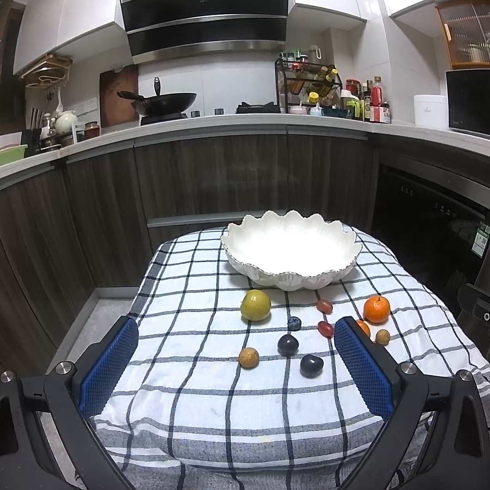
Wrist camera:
Raising the minimum range of a depth filter until one of the blueberry or the wok is dropped, which goes first?
Answer:
The blueberry.
Sorting items by how far they are from the camera, farthest first, does the wok come after the green apple?
Answer:
No.
A cursor meant for the green apple was placed on the wok by mistake. Which direction, as seen in this photo, corrects it: left or right?
Answer:
Right.
Cropping in from just one edge, from which edge, top or bottom, would the blueberry survive longer than the wok?
Answer:
Top.
Suppose the camera were aimed squarely at the blueberry. Which way, right or left, should it pan to center the wok?
Answer:
Left.
